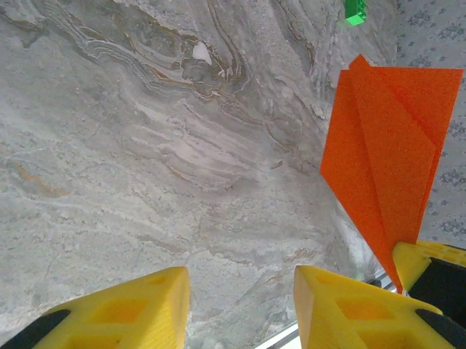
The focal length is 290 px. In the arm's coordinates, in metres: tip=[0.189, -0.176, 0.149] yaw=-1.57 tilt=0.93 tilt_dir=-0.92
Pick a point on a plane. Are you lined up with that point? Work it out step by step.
Plane: pixel (386, 138)
Where the gripper would land if lowered straight down: (90, 236)
Error right in the picture ≈ 0.192 m
Error up in the picture ≈ 0.074 m
Picture right, in the arm's axes = (cos(yaw), sin(yaw)) = (cos(-1.57), sin(-1.57)) = (0.001, -1.000)
Picture up, in the arm's axes = (-sin(yaw), cos(yaw)) = (1.000, 0.001)
Move = error right · picture right + error up · picture up = 0.192 · (0.001, -1.000) + 0.074 · (1.000, 0.001) = (0.074, -0.192) m
New position = tip + move = (0.189, -0.176) + (0.074, -0.192) = (0.263, -0.368) m
Distance to move = √(0.074² + (-0.192)²) = 0.206 m
Lined up (within 0.02 m)? 0.206 ≥ 0.02, so no
